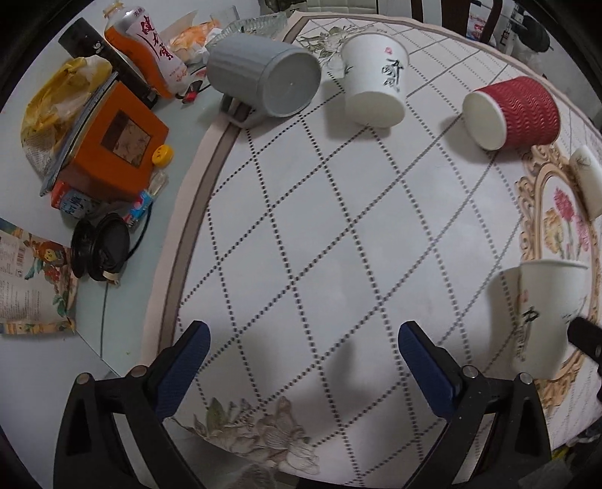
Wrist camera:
The photo places the round mat at (301, 225) at a depth of 182 millimetres.
The range from the camera to the spot at (266, 260) is 182 millimetres.
Of the grey mug at (263, 78) and the spot at (169, 151), the one sitting further away is the spot at (169, 151).
Comparing the spot at (273, 125) with the spot at (327, 243), the nearer to the camera is the spot at (327, 243).
Comparing the white printed paper cup at (376, 82) with the spot at (475, 137), the nearer to the camera is the white printed paper cup at (376, 82).
In this image, the spot at (230, 122) is behind the spot at (342, 321) by roughly 60 millimetres.
